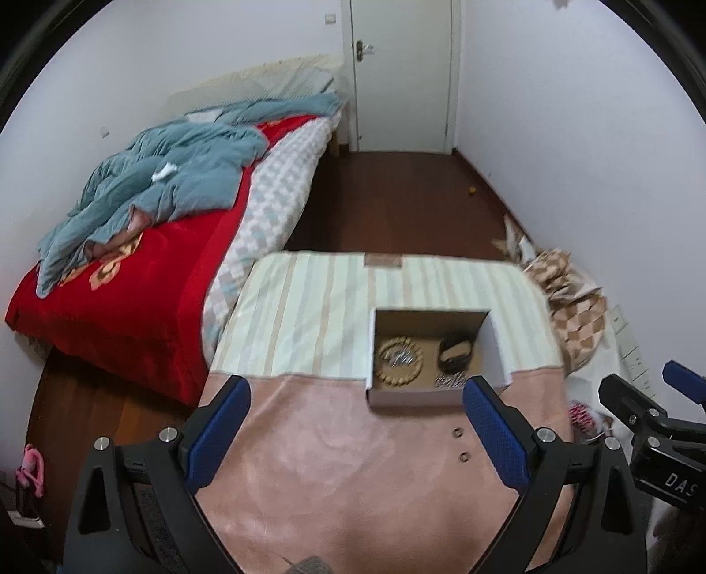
depth from camera for the point at (200, 95)
(1) 152.8 centimetres
(2) 682.3 centimetres
(3) 322.9 centimetres
(4) 72.3 centimetres
1

depth from camera for the point at (392, 302)
(1) 96.9 centimetres
(2) 47.0 centimetres
(3) 22.8 centimetres
(4) 199.9 centimetres
2

depth from camera for the point at (351, 187)
(1) 333.5 centimetres
(2) 651.5 centimetres
(3) 170.7 centimetres
3

depth from camera for the point at (180, 107)
(1) 156.0 centimetres
(2) 340.2 centimetres
(3) 71.5 centimetres
1

depth from camera for the point at (412, 473)
(1) 13.5 centimetres
(2) 28.9 centimetres
2

